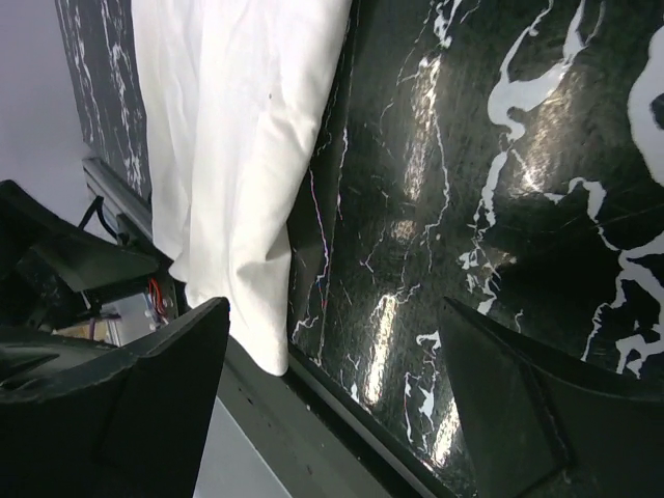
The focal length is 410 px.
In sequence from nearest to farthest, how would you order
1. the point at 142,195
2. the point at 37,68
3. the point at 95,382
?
the point at 95,382 < the point at 142,195 < the point at 37,68

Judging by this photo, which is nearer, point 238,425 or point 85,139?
point 238,425

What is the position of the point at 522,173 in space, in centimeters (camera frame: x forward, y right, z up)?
(13.2, 6.1, 2.6)

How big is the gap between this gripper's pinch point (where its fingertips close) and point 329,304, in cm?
8.8

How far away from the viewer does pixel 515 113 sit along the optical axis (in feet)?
0.423

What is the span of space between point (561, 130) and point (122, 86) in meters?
0.437

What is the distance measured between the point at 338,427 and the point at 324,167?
17.0cm

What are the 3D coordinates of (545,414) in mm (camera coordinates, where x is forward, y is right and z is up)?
(75, 39, -30)

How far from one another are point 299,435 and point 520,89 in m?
0.277

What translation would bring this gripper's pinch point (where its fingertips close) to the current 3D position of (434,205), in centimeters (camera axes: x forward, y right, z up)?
(1.3, 4.1, 3.8)

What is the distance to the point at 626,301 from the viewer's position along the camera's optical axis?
11.9 cm

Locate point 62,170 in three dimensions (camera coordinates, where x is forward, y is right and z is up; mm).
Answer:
(670, -456, 138)

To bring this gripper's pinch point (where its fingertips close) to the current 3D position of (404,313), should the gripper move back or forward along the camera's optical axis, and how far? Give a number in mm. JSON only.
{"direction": "forward", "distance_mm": 43}

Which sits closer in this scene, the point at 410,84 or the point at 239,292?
the point at 410,84

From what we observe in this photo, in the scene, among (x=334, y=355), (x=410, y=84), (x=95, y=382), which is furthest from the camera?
(x=334, y=355)

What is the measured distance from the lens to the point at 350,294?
219 millimetres

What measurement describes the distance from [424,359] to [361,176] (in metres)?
0.090

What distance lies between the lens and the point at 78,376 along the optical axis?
3.09 inches

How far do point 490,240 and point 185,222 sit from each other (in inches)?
10.79

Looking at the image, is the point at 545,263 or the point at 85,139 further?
the point at 85,139

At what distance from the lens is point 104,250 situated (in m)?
0.322

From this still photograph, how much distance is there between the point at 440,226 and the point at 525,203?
0.036m

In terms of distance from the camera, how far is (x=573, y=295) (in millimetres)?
130

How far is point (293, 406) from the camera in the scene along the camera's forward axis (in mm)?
303

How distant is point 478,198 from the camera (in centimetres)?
14.7

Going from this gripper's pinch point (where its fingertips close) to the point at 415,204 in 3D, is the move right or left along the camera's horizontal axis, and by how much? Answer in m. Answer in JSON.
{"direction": "right", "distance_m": 0.035}

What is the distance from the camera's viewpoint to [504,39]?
0.411ft
